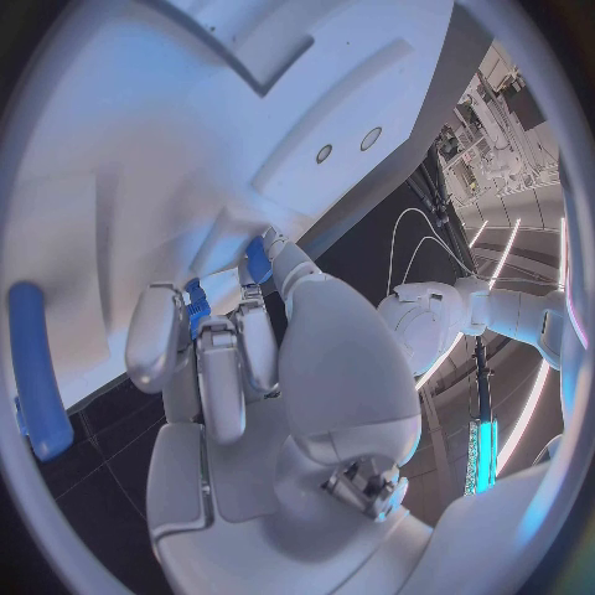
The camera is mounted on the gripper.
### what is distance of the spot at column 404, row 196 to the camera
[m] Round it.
Around 0.54 m.

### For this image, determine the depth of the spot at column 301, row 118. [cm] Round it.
Its depth is about 6 cm.

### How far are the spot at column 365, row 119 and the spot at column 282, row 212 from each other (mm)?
I get 85 mm.

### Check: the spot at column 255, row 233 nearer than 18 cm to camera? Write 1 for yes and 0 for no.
1

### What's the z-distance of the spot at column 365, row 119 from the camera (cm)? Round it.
Around 8 cm.

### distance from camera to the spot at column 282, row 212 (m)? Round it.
Maybe 0.13 m.

